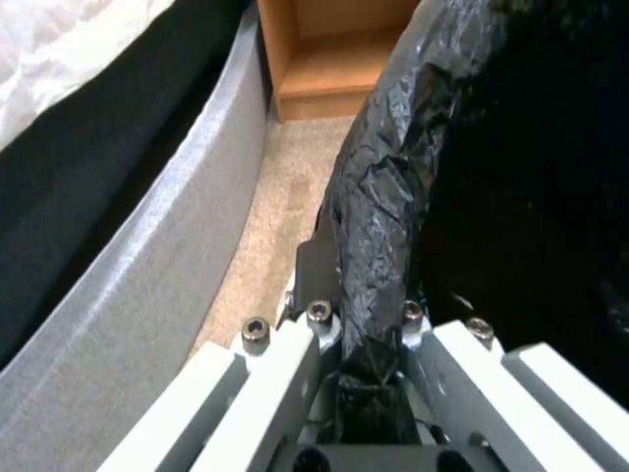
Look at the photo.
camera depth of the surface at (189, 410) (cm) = 7
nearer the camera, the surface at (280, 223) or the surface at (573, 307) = surface at (573, 307)
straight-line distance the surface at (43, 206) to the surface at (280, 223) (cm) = 39
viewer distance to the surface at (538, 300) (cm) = 22
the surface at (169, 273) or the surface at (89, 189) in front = surface at (89, 189)
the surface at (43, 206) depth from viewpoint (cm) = 34
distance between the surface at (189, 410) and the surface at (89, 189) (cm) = 41
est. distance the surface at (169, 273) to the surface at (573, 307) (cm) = 45
